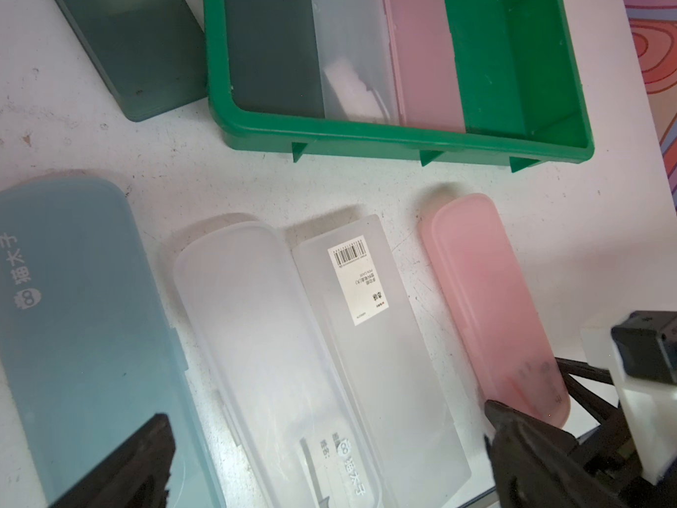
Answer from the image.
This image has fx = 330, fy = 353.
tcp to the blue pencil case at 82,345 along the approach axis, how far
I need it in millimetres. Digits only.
73
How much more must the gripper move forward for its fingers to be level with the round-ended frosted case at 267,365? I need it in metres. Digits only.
0.10
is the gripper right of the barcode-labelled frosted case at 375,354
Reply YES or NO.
NO
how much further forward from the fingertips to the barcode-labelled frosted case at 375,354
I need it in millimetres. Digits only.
121
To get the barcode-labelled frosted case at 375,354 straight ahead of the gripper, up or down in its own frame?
down
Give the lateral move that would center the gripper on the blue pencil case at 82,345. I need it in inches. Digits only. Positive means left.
+5
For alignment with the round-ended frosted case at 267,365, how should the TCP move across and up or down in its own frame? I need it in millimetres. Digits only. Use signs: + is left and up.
+42, -77
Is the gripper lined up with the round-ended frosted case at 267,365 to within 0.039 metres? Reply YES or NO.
NO
